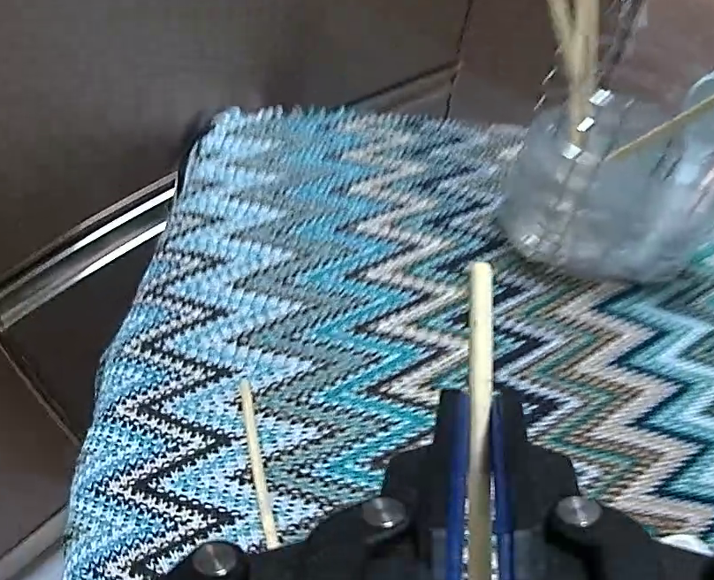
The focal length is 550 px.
What distance is the surface at (x=78, y=236) from the camera at? Around 38.8 cm.
Distance of the surface at (x=605, y=205) from the lens? Around 28.9 cm.
What distance is the surface at (x=501, y=277) from the camera at? Around 33.2 cm.
how far away is the surface at (x=222, y=579) from the camera in this shot Around 7.0 cm.
Determine whether the surface at (x=208, y=39) or the surface at (x=594, y=125) is closer to the camera. The surface at (x=594, y=125).
